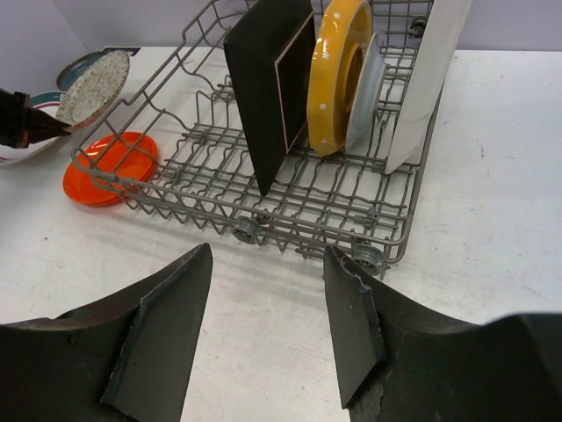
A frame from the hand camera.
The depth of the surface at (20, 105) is 19 inches.
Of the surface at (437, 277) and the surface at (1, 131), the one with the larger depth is the surface at (1, 131).
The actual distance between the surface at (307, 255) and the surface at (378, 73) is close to 9 inches.
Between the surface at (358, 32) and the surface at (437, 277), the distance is 11 inches.
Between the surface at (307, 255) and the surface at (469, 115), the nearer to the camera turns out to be the surface at (307, 255).
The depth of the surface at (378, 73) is 15 inches.
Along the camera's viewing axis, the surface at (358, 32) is 15 inches out.
